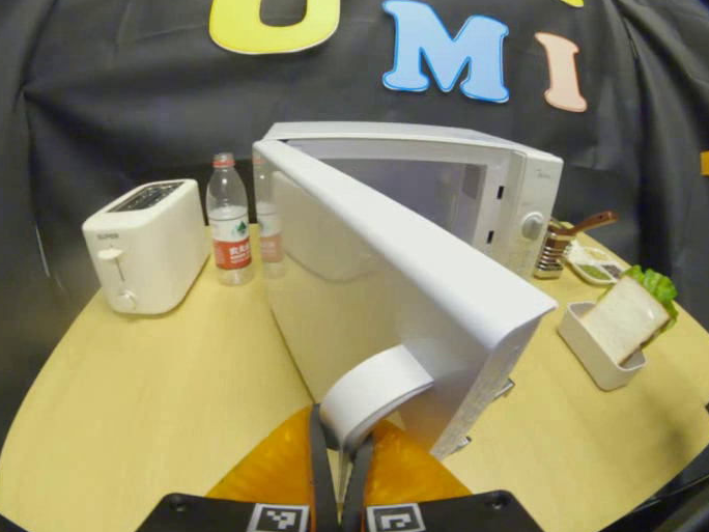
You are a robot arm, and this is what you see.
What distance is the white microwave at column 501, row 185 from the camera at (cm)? About 46.1 centimetres from the camera.
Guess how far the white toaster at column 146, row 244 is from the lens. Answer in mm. It's about 376 millimetres away.
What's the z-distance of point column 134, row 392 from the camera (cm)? It's 29.9 centimetres away.
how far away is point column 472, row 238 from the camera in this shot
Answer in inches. Approximately 20.6 inches.
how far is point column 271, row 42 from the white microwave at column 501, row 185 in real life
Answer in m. I get 0.590 metres.
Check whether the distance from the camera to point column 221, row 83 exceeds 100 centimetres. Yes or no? No
